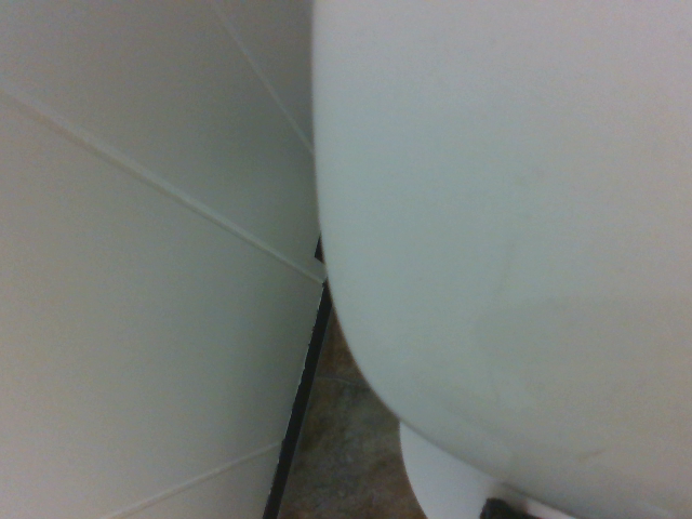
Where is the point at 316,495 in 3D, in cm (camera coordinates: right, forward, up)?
(-3.6, 76.0, -27.9)

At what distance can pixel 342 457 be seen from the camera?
762 millimetres

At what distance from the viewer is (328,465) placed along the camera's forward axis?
76.3 centimetres

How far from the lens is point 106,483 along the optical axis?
0.351 meters

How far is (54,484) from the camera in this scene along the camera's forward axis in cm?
30.6

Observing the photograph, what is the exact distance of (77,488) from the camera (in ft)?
1.065

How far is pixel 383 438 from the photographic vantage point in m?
0.759

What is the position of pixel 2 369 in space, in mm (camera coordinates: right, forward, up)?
(-132, 254, -44)

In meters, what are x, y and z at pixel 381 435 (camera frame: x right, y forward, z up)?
(0.039, 0.760, -0.211)

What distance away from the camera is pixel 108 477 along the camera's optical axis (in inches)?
13.88

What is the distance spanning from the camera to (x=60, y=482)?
31.0cm

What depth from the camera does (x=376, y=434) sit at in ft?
2.498
